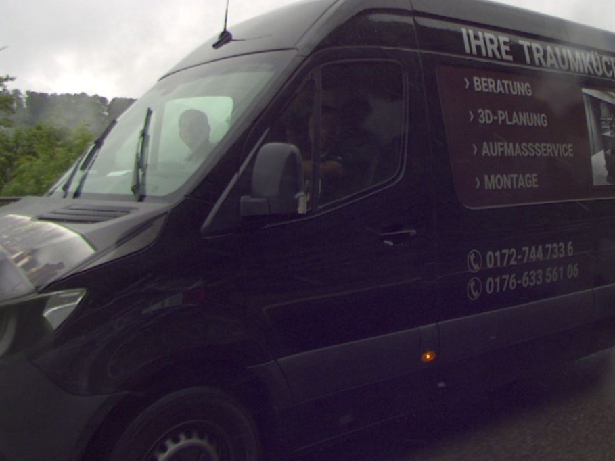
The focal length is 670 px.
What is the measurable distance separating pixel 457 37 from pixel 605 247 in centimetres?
182

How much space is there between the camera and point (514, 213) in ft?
12.3

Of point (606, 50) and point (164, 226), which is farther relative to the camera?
point (606, 50)

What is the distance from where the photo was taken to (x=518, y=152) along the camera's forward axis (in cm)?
388

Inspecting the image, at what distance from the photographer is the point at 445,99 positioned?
353 centimetres

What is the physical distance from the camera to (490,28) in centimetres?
365

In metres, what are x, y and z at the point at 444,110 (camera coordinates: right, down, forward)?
(0.74, -0.62, 3.56)

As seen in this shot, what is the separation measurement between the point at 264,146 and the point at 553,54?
196 centimetres

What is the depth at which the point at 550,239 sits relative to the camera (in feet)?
13.2

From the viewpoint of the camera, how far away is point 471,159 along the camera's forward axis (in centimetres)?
360

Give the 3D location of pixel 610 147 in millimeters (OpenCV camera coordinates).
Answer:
(2102, -554, 4496)

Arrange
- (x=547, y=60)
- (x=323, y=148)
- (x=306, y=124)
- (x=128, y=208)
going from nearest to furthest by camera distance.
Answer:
(x=128, y=208) → (x=323, y=148) → (x=547, y=60) → (x=306, y=124)

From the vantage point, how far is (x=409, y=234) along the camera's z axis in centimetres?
335

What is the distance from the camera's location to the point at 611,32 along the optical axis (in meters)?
4.59

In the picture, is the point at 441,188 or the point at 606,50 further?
the point at 606,50

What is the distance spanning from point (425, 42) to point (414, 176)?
0.71m

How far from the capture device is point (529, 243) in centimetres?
395

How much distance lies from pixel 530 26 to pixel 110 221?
106 inches

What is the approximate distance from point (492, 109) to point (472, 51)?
358mm

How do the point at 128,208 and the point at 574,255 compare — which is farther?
the point at 574,255

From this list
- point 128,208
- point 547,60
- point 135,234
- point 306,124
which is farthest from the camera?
point 306,124

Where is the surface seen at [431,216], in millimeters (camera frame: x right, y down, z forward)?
(617, -68, 3306)

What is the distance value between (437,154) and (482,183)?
0.31 meters
